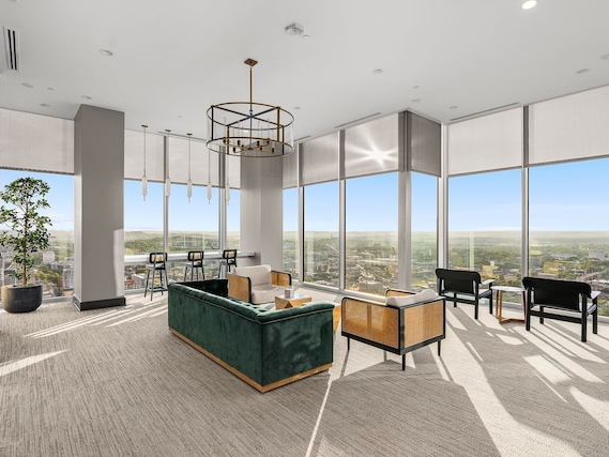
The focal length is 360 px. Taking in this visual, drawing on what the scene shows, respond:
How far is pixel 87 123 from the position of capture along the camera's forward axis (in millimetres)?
6424

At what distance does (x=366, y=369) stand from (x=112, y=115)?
6149 millimetres

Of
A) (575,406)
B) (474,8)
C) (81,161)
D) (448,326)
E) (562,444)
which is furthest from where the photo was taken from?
(81,161)

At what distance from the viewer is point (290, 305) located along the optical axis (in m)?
4.22

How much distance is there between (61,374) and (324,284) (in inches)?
218

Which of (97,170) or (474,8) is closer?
(474,8)

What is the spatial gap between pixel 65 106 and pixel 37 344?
4.16m

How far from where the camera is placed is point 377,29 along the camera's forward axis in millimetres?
3905

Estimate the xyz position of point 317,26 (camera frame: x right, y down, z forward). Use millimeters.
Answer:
(140, -2144, 3861)

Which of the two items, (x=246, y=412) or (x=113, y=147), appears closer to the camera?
(x=246, y=412)

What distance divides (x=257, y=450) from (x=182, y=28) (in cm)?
406

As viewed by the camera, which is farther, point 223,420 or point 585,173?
point 585,173

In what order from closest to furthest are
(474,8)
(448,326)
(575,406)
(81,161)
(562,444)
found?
(562,444) → (575,406) → (474,8) → (448,326) → (81,161)

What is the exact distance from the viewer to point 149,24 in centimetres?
390

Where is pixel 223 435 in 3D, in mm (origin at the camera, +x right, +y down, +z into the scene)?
(-563, 1437, 2552)

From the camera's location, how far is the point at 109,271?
6.64 metres

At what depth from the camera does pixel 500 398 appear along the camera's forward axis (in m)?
3.03

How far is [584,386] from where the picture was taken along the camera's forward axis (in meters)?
3.21

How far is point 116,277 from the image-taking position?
22.0 feet

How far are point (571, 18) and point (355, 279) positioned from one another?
17.7ft

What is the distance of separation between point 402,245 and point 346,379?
143 inches

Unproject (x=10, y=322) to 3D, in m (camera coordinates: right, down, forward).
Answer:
(-4.40, 1.41, 5.58)

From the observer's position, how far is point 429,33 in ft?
13.0
